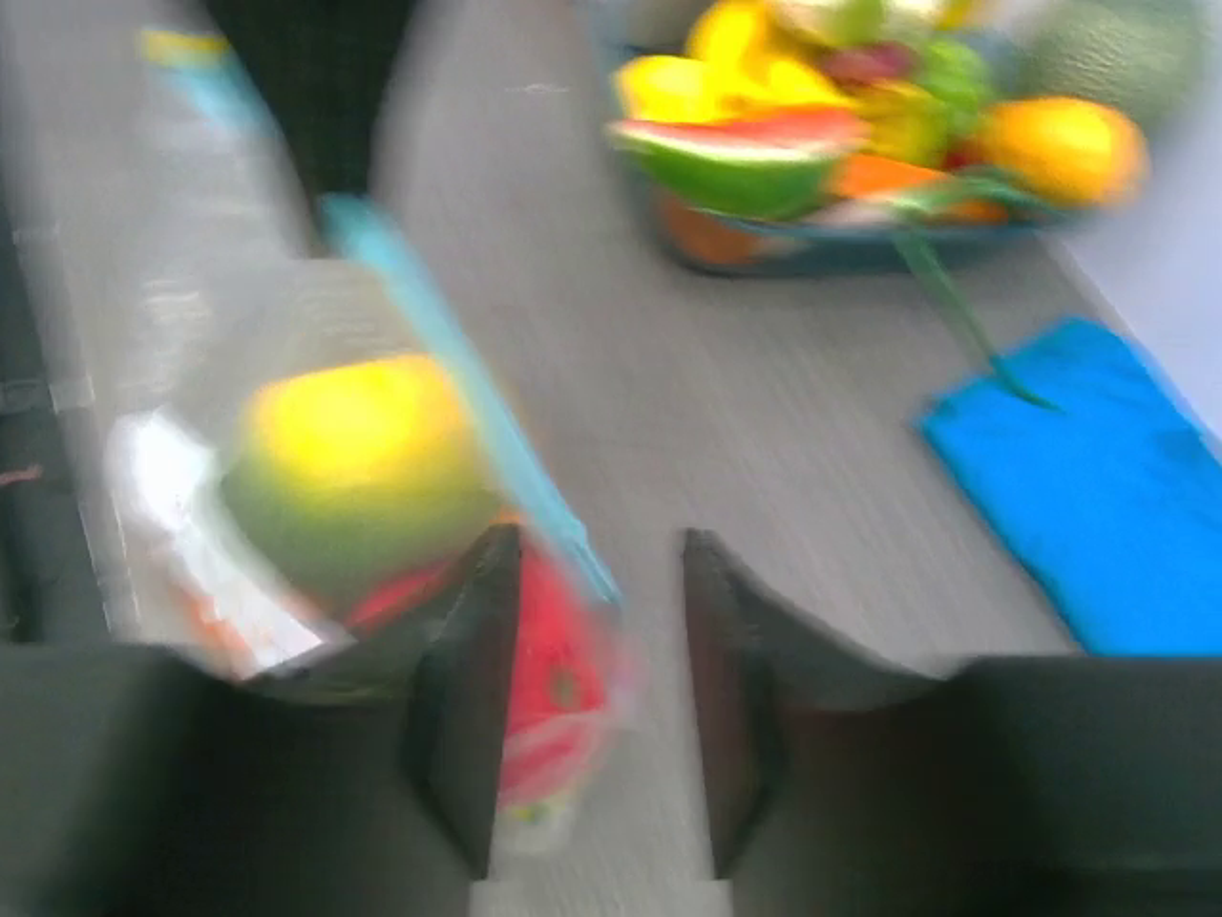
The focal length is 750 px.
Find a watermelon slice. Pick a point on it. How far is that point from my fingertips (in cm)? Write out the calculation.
Where the fingertips would meet: pixel (599, 548), depth ≈ 14.9 cm
Watermelon slice: pixel (760, 167), depth ≈ 38.6 cm
Ahead = object depth - fingertip depth = 38.6 - 14.9 = 23.7 cm
Right of the fingertips ≈ 7.9 cm
Down from the fingertips ≈ -16.9 cm
Distance = sqrt(ahead^2 + right^2 + down^2) = sqrt(23.7^2 + 7.9^2 + (-16.9)^2) = 30.2 cm
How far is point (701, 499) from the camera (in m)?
0.423
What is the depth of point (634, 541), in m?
0.401
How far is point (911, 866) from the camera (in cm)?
4.4
